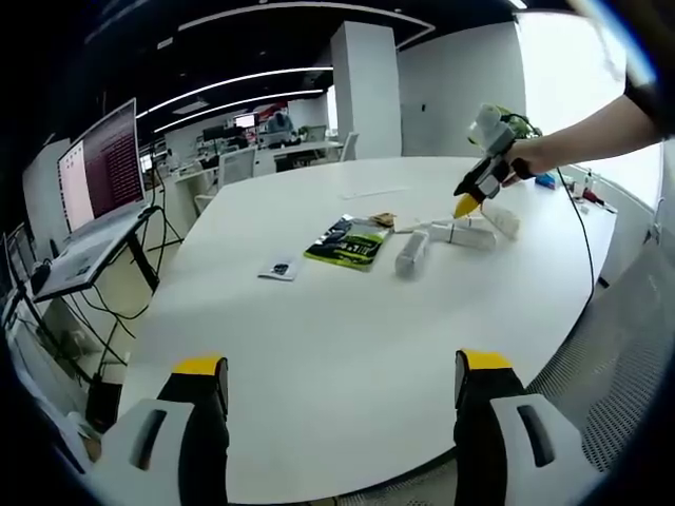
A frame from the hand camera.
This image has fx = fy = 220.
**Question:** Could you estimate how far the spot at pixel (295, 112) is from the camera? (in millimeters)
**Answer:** That's 5041 millimeters.

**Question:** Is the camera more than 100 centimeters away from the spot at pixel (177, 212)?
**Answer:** yes

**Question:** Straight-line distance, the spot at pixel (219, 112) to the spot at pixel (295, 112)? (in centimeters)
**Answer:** approx 216.1 centimeters

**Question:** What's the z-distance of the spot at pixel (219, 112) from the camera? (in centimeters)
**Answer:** That's 454.2 centimeters.

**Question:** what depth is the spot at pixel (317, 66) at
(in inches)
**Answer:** Its depth is about 151.5 inches.

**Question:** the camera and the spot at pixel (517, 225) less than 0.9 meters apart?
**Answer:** yes

